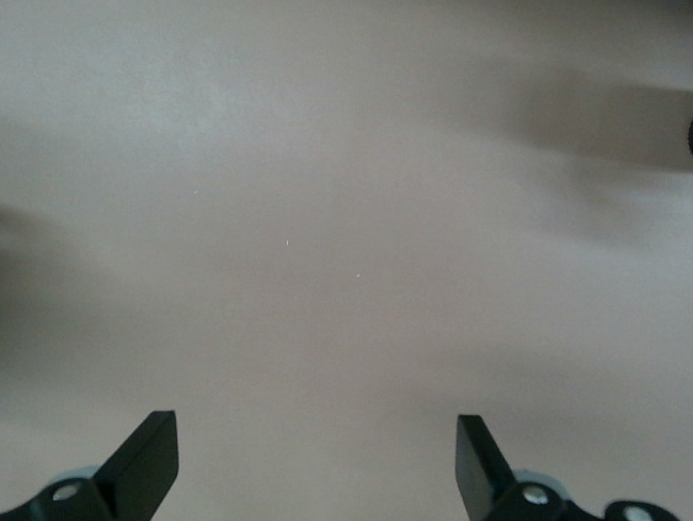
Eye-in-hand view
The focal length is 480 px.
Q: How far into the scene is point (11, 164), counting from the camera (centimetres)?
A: about 60.2 centimetres
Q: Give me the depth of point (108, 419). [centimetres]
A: about 64.2 centimetres
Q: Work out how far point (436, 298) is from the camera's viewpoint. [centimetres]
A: about 60.3 centimetres
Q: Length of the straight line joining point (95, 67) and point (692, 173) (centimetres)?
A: about 74.4 centimetres
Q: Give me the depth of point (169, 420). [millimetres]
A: about 151 millimetres
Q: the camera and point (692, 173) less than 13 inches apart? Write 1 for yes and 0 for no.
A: 0
